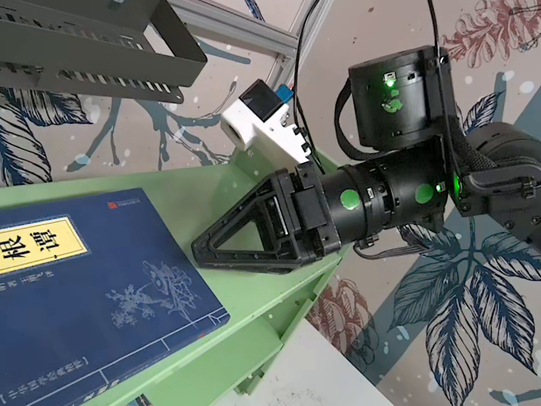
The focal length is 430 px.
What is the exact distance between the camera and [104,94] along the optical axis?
1.449ft

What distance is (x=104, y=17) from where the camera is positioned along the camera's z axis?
530mm

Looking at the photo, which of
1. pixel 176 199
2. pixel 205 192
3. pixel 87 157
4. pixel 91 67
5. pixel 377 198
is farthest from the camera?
pixel 87 157

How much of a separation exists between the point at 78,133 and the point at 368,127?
0.483 m

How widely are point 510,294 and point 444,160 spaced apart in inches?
20.22

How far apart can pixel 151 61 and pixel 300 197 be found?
24.6cm

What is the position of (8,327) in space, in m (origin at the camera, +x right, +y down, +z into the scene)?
(-0.142, 0.062, 0.218)

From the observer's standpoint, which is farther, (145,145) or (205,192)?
(145,145)

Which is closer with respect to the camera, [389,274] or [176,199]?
[176,199]

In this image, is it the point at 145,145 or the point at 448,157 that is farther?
the point at 145,145

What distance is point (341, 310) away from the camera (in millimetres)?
935

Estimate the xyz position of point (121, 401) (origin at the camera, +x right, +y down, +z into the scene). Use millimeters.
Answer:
(-85, 105, 234)

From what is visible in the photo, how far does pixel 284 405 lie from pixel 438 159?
48.0cm

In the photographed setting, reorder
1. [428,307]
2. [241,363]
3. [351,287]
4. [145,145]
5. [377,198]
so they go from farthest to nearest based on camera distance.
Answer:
1. [351,287]
2. [428,307]
3. [145,145]
4. [241,363]
5. [377,198]

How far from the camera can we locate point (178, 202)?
45.0 cm

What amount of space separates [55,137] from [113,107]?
103 millimetres

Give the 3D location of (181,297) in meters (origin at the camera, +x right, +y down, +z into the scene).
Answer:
(-0.067, 0.066, 0.316)

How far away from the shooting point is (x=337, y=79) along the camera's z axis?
892mm

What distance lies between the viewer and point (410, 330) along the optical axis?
0.857 metres

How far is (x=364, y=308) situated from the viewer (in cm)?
90.4

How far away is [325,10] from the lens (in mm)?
888

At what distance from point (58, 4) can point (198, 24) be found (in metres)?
0.217

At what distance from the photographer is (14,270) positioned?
0.803ft
